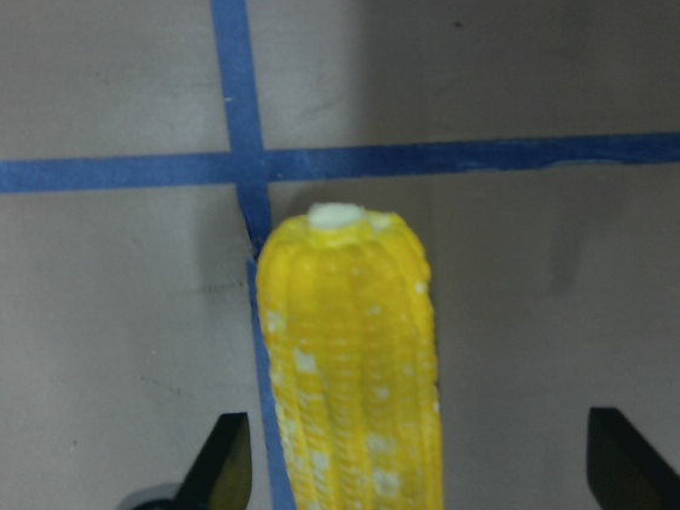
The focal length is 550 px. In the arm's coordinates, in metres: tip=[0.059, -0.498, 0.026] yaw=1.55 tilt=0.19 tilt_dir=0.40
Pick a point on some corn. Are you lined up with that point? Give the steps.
Corn: pixel (350, 355)
Going straight down, the gripper lands at: (414, 424)
Error right in the picture ≈ -0.018 m
Error up in the picture ≈ 0.030 m
Picture right, in the arm's axes = (cos(yaw), sin(yaw)) = (cos(1.55), sin(1.55)) = (0.021, 1.000)
Picture up, in the arm's axes = (-sin(yaw), cos(yaw)) = (-1.000, 0.021)
Move = error right · picture right + error up · picture up = -0.018 · (0.021, 1.000) + 0.030 · (-1.000, 0.021) = (-0.030, -0.017) m
Goal = tip + move = (0.059, -0.498) + (-0.030, -0.017) = (0.029, -0.515) m
Distance to move = √((-0.030)² + (-0.017)²) = 0.034 m
Lined up (within 0.02 m)? 0.034 ≥ 0.02, so no
